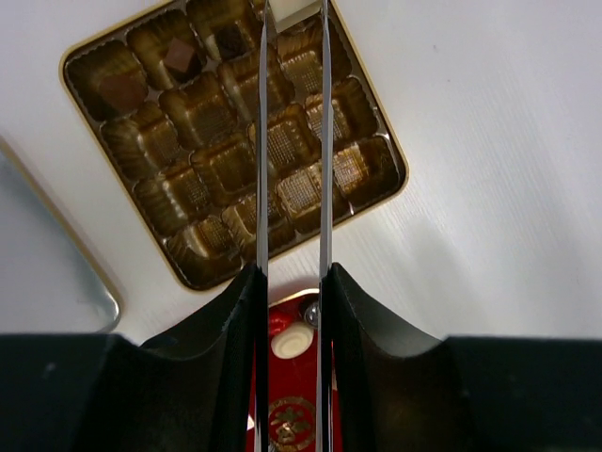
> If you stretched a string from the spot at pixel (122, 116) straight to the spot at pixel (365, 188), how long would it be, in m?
0.181 meters.
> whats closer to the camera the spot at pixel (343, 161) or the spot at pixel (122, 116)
The spot at pixel (122, 116).
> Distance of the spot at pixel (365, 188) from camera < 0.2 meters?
No.
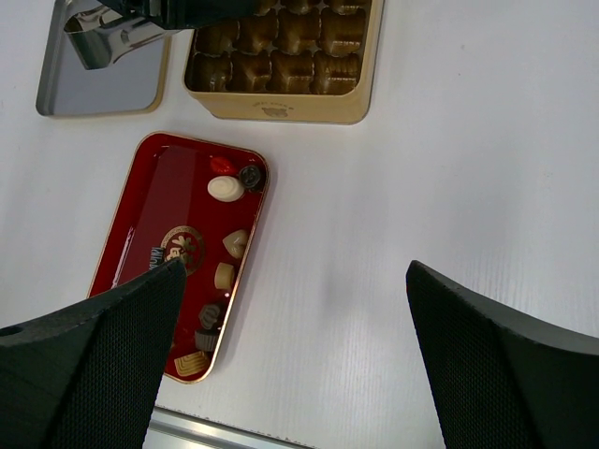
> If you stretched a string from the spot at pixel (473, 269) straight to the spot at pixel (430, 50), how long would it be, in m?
0.214 meters.
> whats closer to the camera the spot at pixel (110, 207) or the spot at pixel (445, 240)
The spot at pixel (445, 240).
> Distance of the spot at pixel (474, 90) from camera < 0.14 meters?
No.
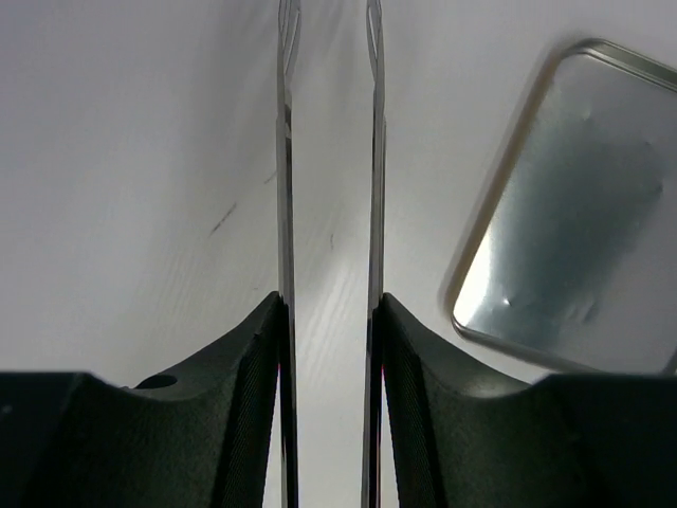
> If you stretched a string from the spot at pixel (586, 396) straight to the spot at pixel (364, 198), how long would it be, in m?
0.217 meters.
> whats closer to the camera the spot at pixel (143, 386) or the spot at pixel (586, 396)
The spot at pixel (586, 396).
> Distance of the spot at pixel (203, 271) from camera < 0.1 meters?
No.
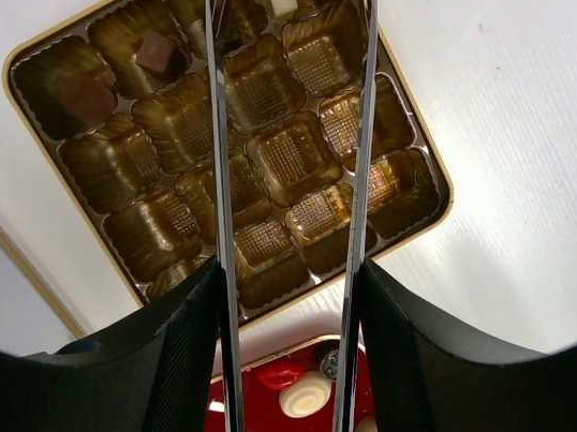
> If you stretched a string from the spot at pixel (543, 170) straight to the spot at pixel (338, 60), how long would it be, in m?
0.161 meters.
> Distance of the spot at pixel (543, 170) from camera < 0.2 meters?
No.
